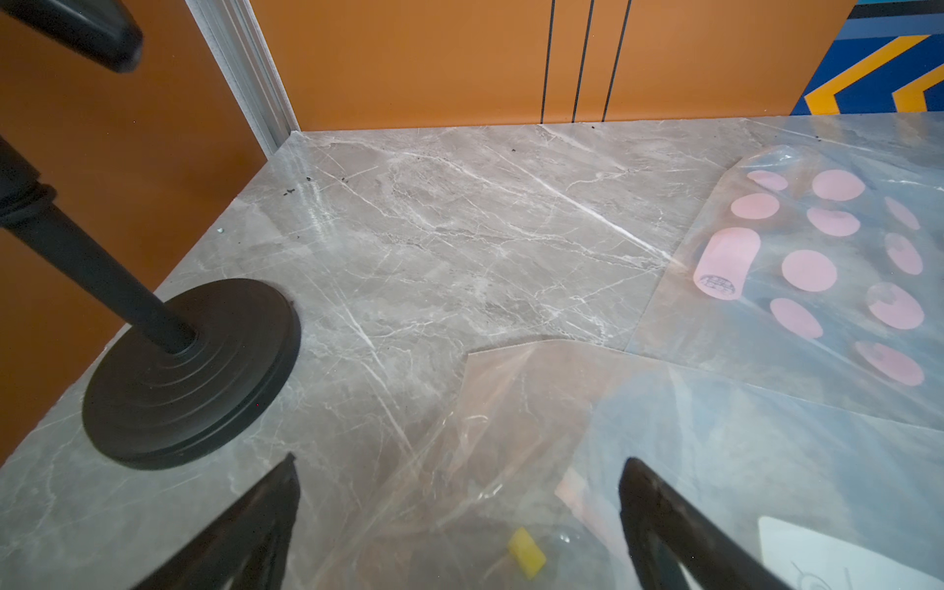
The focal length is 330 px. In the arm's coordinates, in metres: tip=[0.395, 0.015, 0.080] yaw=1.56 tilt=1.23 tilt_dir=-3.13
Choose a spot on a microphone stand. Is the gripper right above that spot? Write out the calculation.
Microphone stand: at (188, 372)
Where the gripper would land: (471, 525)
Error right in the picture ≈ -0.156 m
Error up in the picture ≈ 0.066 m
Picture right, in the arm's axes = (cos(yaw), sin(yaw)) = (cos(1.56), sin(1.56)) = (0.011, 1.000)
Picture up, in the arm's axes = (-sin(yaw), cos(yaw)) = (-1.000, 0.011)
Move = error right × picture right + error up × picture up = -0.156 × (0.011, 1.000) + 0.066 × (-1.000, 0.011) = (-0.068, -0.155) m
New position = tip + move = (0.395, 0.015) + (-0.068, -0.155) = (0.327, -0.140) m
Length of the move = √((-0.068)² + (-0.155)²) = 0.169 m
Lined up (within 0.02 m)? 0.169 ≥ 0.02, so no
